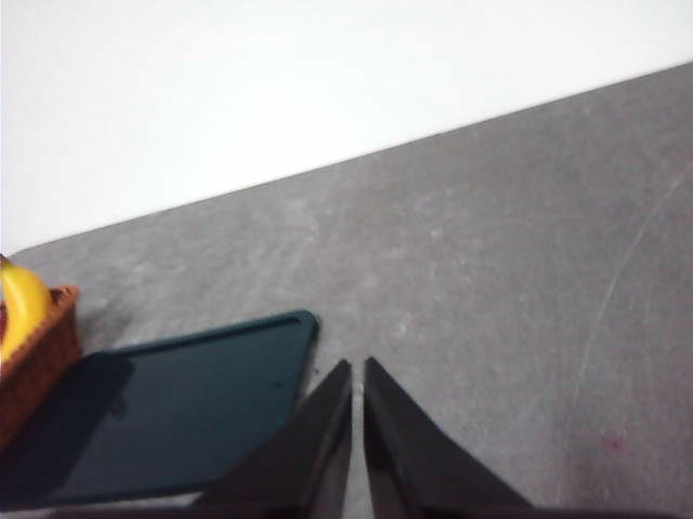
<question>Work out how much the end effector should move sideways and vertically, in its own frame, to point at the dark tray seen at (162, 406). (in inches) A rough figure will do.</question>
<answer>Left: 6 in, then down: 7 in.</answer>
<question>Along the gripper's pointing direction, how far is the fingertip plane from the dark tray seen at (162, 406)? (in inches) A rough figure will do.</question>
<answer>Roughly 9 in.</answer>
